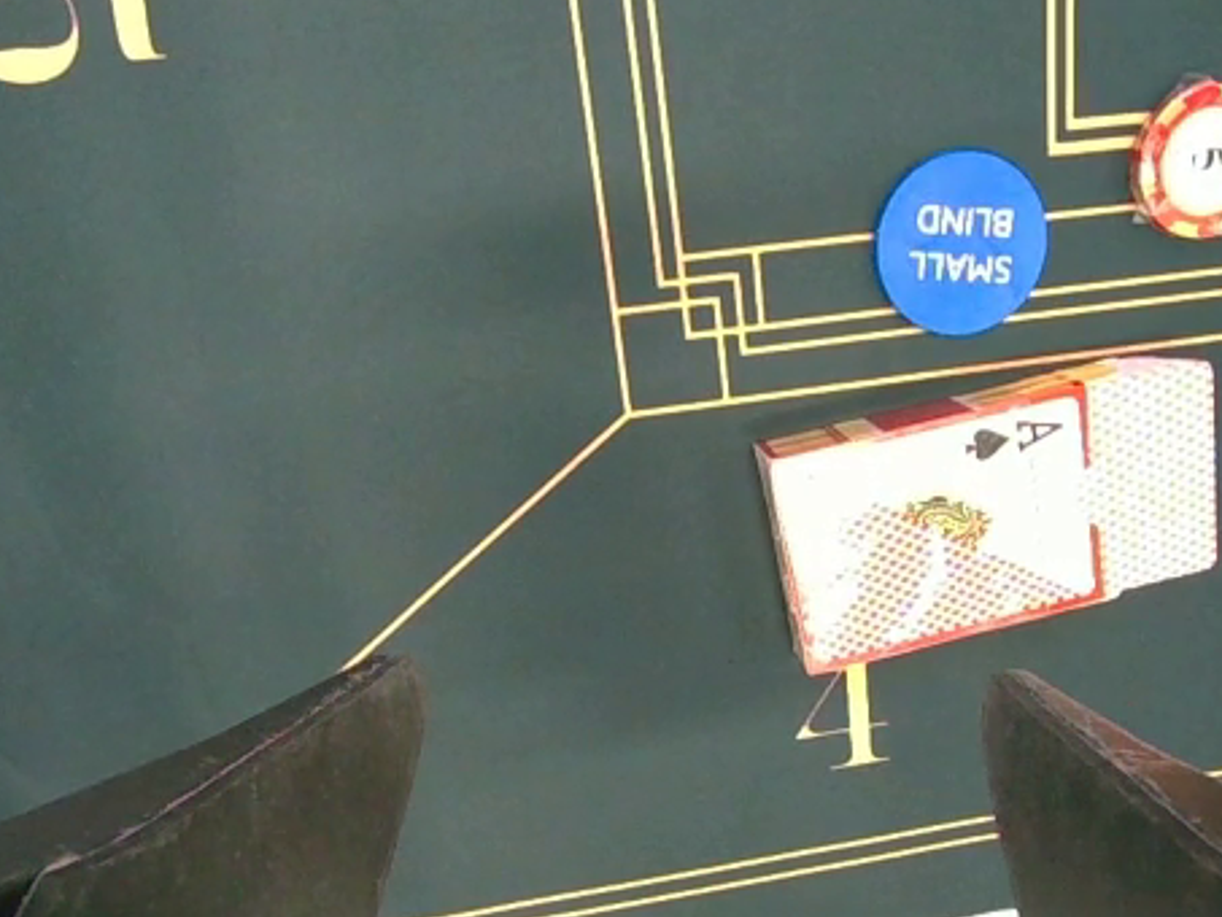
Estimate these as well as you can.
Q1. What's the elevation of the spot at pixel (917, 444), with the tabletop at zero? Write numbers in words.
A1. two centimetres

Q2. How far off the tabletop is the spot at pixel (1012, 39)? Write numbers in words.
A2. zero centimetres

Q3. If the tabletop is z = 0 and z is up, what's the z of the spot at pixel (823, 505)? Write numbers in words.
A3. two centimetres

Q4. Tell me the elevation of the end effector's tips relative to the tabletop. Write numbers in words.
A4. sixteen centimetres

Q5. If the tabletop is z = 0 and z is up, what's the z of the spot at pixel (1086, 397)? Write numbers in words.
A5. two centimetres

